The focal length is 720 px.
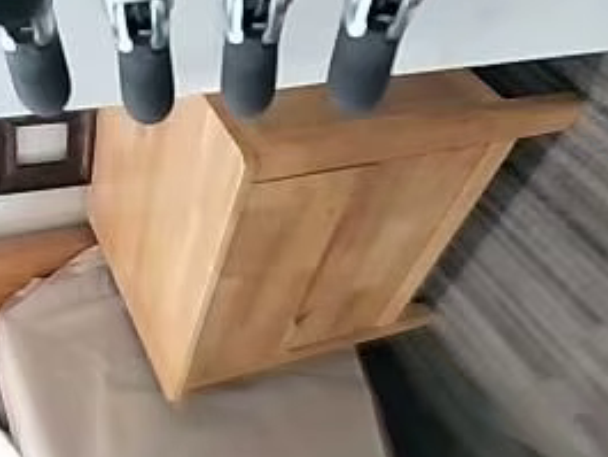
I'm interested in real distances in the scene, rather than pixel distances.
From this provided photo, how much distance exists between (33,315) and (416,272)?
0.453 metres

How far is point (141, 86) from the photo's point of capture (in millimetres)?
165

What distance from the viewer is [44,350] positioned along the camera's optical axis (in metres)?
0.820

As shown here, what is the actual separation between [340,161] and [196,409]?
14.00 inches

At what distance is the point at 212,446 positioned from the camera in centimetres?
79.7

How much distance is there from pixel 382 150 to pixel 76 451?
0.451 metres

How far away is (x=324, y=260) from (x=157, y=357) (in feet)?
0.723

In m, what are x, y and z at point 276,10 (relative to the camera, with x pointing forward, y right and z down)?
(0.149, -0.006, -0.044)

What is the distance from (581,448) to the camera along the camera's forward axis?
0.842 metres

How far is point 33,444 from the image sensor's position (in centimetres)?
75.5

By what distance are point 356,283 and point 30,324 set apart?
0.388 metres

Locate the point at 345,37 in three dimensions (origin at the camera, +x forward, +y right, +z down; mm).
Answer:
(167, 9, -42)

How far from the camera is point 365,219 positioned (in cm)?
72.1

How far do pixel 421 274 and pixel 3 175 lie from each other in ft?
1.643

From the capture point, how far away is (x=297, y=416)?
2.787 ft

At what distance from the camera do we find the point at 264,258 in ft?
2.230

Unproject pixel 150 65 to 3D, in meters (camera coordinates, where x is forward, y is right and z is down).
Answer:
(0.161, -0.034, -0.037)

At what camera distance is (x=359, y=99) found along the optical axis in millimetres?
183
